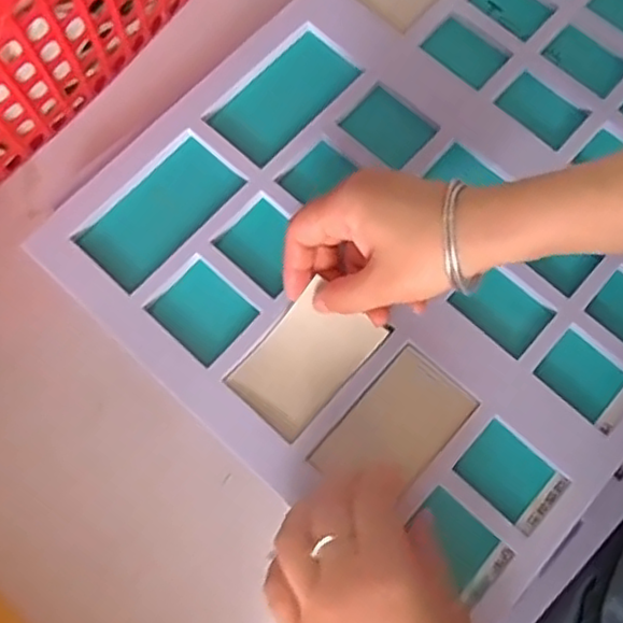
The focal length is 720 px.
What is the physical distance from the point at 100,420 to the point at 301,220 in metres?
0.23

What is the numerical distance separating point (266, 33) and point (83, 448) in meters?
0.30

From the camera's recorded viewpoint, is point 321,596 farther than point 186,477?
No

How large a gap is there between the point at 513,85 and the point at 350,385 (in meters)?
0.23

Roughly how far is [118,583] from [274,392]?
0.18 metres

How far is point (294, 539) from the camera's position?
1.177 ft

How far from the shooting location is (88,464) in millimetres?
508

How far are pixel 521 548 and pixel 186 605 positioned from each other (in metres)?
0.23

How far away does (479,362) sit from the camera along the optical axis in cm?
41.6

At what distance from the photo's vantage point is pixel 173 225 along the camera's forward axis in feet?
1.51

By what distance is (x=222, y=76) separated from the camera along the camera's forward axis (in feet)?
1.54

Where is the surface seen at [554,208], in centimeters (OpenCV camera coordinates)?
(11.4, -4.9, 32.9)

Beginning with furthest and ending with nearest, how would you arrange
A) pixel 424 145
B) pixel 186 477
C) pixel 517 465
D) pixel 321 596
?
pixel 186 477, pixel 424 145, pixel 517 465, pixel 321 596

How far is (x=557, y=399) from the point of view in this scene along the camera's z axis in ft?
1.33

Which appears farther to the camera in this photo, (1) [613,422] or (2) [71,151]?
(2) [71,151]

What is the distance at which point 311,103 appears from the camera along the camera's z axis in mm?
477

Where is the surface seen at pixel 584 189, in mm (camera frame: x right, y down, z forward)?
(127, -57, 325)

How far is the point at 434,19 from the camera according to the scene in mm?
481

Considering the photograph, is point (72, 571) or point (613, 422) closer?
point (613, 422)

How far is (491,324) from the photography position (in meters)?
0.42

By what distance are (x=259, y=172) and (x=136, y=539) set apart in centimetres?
25.8

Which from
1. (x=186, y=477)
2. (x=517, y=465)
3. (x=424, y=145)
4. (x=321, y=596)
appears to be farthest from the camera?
(x=186, y=477)

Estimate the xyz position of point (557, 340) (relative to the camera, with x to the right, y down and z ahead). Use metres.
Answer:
(0.147, 0.017, 0.419)
